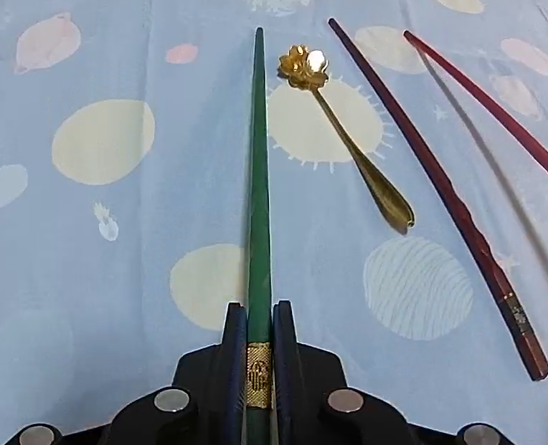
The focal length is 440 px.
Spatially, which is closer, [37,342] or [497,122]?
[37,342]

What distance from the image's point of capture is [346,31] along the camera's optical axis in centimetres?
26.3

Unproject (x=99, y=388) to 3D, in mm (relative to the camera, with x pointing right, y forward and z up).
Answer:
(-60, 138, -58)

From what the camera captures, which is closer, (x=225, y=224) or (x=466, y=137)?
(x=225, y=224)

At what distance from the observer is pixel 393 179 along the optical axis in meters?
0.201

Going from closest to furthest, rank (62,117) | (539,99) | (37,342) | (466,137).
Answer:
1. (37,342)
2. (62,117)
3. (466,137)
4. (539,99)

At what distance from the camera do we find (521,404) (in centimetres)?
14.7

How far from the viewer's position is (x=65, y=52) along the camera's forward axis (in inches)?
8.98

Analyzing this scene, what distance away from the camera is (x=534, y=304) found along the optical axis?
171 mm

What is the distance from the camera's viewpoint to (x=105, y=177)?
7.26 inches

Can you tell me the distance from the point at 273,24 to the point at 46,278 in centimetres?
20.0

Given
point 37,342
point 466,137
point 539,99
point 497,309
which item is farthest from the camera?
point 539,99

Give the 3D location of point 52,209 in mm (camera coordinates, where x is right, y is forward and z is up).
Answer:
(-95, 173, 5)

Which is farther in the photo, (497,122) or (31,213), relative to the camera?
(497,122)

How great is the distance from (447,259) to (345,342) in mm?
61

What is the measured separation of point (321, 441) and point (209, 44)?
0.742 ft

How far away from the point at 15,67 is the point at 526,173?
11.88 inches

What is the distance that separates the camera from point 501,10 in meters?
0.320

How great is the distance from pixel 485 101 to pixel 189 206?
0.187 meters

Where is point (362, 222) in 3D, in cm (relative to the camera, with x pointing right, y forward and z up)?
(3.8, 18.6, 0.0)

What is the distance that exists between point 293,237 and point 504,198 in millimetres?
113

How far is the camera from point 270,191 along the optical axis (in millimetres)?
190

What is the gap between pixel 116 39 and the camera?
0.778 ft
